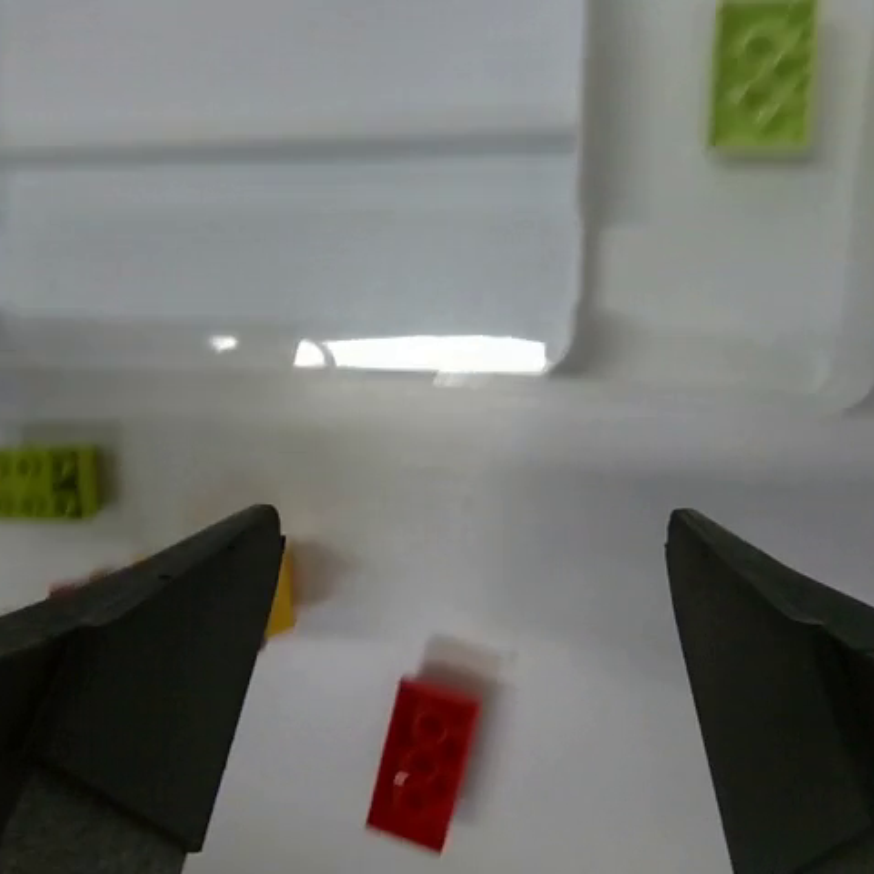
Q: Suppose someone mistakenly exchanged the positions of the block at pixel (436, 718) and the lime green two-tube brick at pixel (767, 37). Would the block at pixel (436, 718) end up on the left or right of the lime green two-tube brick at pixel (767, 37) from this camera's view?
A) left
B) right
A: B
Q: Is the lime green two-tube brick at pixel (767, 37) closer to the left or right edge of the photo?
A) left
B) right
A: B
